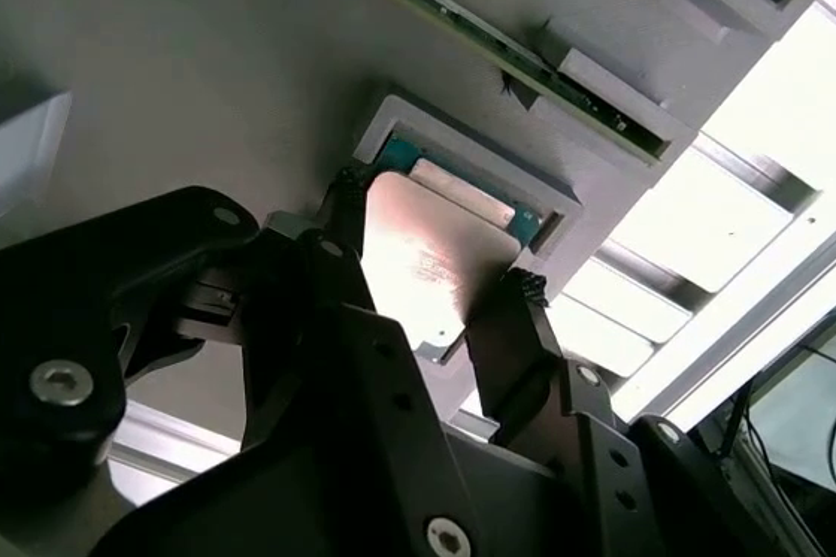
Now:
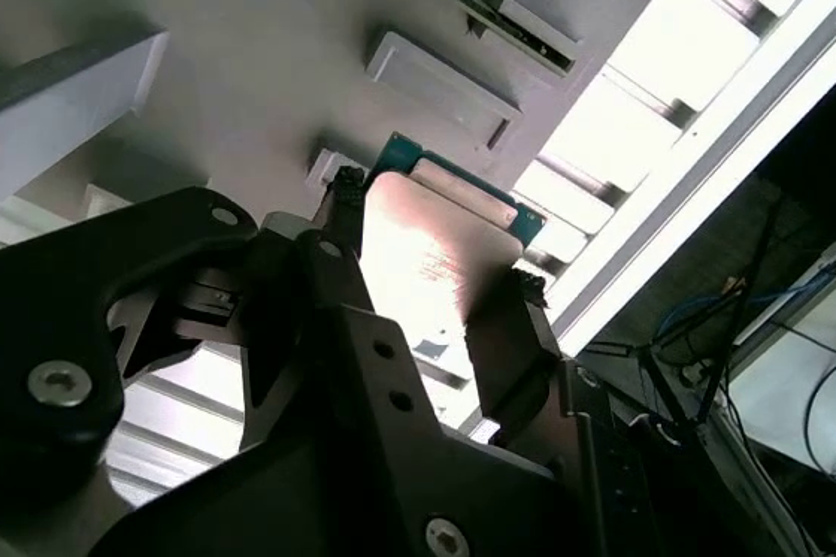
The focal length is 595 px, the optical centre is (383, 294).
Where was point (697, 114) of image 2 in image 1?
[817, 193]
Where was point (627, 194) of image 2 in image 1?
[711, 295]
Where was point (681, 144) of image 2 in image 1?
[790, 232]
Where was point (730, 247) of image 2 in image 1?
hidden
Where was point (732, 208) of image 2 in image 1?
hidden
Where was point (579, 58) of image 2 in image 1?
[673, 136]
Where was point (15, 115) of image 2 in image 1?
out of view
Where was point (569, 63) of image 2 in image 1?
[660, 144]
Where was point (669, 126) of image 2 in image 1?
[772, 206]
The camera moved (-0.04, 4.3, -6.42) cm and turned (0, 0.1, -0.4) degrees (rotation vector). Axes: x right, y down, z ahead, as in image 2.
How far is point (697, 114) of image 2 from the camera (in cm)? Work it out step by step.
In image 1: (817, 193)
Lens distortion: small
With the camera's turn undone = (817, 193) rotated by (0, -0.1, 0.4) degrees = (816, 196)
Shift in x = 816 - 697 = 119 px
Pixels from centre = 816 - 383 = 433 px
Depth = (focal length * move right - pixels from centre * move ahead) / shift = (595 * (-0.04) - 433 * (-6.42)) / 119 = (-23.8 - (-2779.86)) / 119 = 2756.06 / 119 = 23.2 cm
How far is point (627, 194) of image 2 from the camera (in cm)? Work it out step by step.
In image 1: (711, 295)
Lens distortion: small
With the camera's turn undone = (711, 295) rotated by (0, -0.1, 0.4) degrees = (710, 297)
Shift in y = 297 - 194 = 103 px
Pixels from centre = 297 - 294 = 3 px
Depth = (focal length * move down - pixels from centre * move ahead) / shift = (595 * 4.3 - 3 * (-6.42)) / 103 = (2558.5 - (-19.26)) / 103 = 2577.76 / 103 = 25.0 cm
